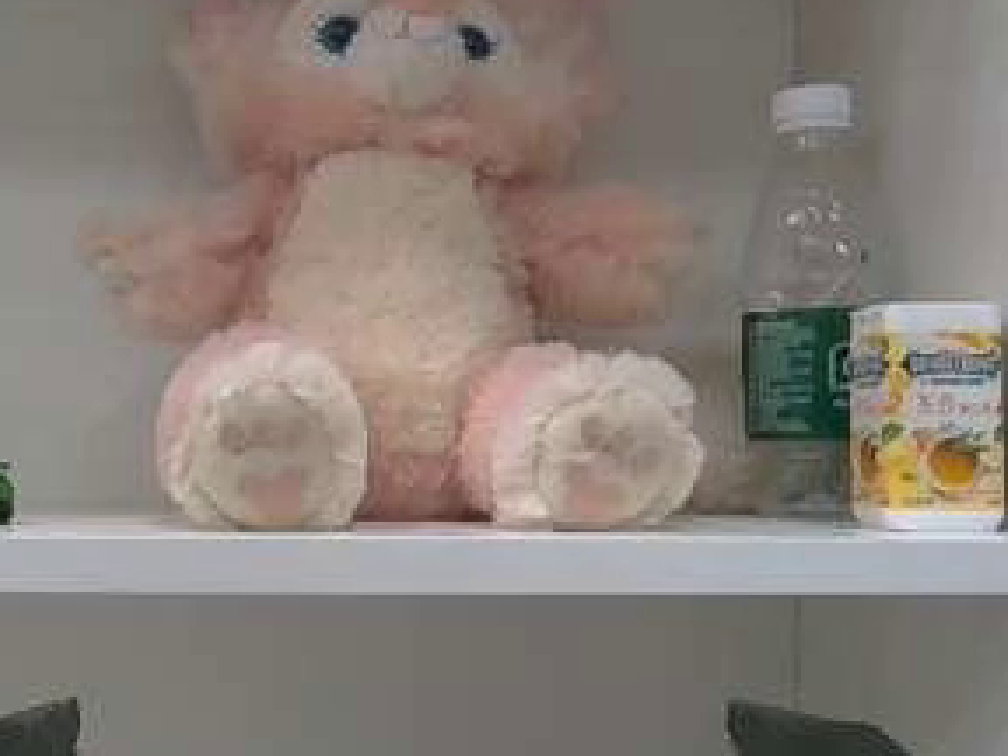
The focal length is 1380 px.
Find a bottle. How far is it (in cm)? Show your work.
Pixel: (813, 246)
Edge pixels: (743, 301), (869, 301)
Apparent size = 869 - 743 = 126 px
Actual size ≈ 5.0 cm
Depth = focal length * actual size / apparent size = 1380 * 5.0 / 126 = 54.8 cm
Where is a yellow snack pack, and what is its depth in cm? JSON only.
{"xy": [929, 446], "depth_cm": 47.3}
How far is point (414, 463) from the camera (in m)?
0.523
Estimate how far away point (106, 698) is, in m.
0.661
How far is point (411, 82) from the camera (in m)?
0.548
